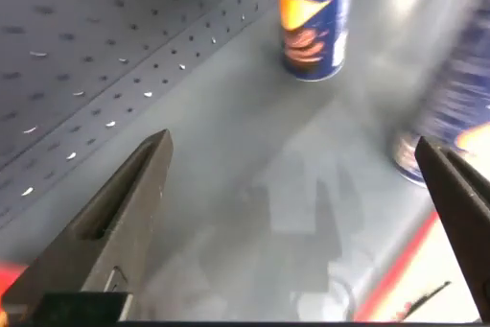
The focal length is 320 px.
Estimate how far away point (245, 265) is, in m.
0.271
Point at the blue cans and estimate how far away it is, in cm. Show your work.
Position in the image: (314, 29)
Edges: (282, 31), (345, 31)
Span in pixels = 345 - 282 = 63 px
Actual span ≈ 6.1 cm
Depth = focal length × actual span / span in pixels = 320 × 6.1 / 63 = 31.0 cm
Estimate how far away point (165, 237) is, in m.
0.293
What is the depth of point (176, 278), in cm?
27.3
